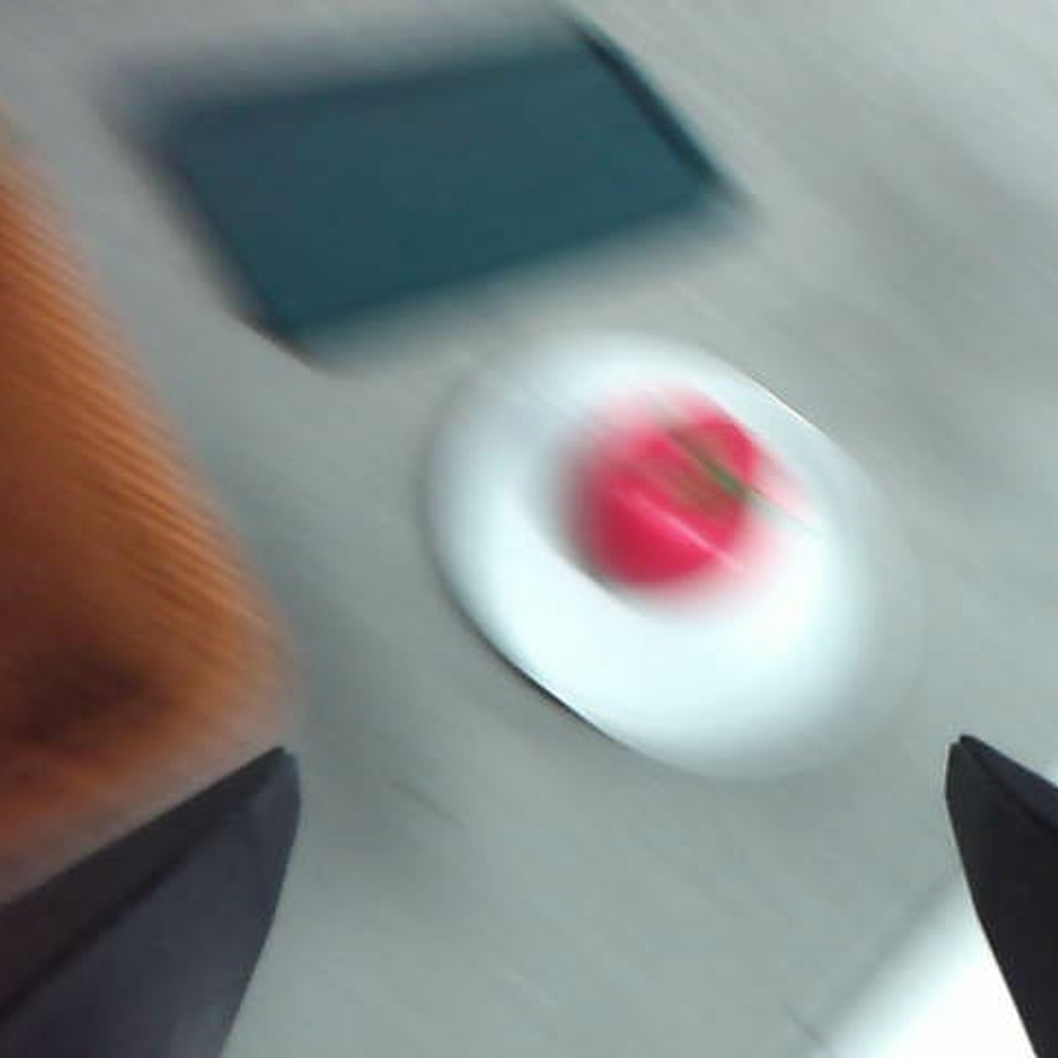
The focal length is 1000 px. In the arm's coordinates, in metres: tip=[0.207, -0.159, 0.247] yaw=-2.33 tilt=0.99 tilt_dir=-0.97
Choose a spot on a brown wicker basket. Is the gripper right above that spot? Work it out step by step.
Brown wicker basket: pixel (98, 673)
Where the gripper would land: (404, 1042)
Gap right in the image ≈ -0.110 m
Gap up in the image ≈ 0.098 m
Image right, in the arm's axes = (cos(yaw), sin(yaw)) = (cos(-2.33), sin(-2.33)) = (-0.688, -0.725)
Image up, in the arm's axes = (-sin(yaw), cos(yaw)) = (0.725, -0.688)
Move = gap right · image right + gap up · image up = -0.110 · (-0.688, -0.725) + 0.098 · (0.725, -0.688) = (0.147, 0.012) m
Target = tip + move = (0.207, -0.159) + (0.147, 0.012) = (0.354, -0.147) m
Distance to move = √(0.147² + 0.012²) = 0.147 m
Lined up (within 0.02 m)? 0.147 ≥ 0.02, so no
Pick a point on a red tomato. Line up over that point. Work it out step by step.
Red tomato: pixel (666, 483)
Where the gripper would land: (404, 1042)
Gap right in the image ≈ 0.068 m
Gap up in the image ≈ 0.181 m
Image right, in the arm's axes = (cos(yaw), sin(yaw)) = (cos(-2.33), sin(-2.33)) = (-0.688, -0.725)
Image up, in the arm's axes = (-sin(yaw), cos(yaw)) = (0.725, -0.688)
Move = gap right · image right + gap up · image up = 0.068 · (-0.688, -0.725) + 0.181 · (0.725, -0.688) = (0.084, -0.174) m
Target = tip + move = (0.207, -0.159) + (0.084, -0.174) = (0.291, -0.333) m
Distance to move = √(0.084² + (-0.174)²) = 0.193 m
Already lined up (within 0.02 m)? 0.193 ≥ 0.02, so no
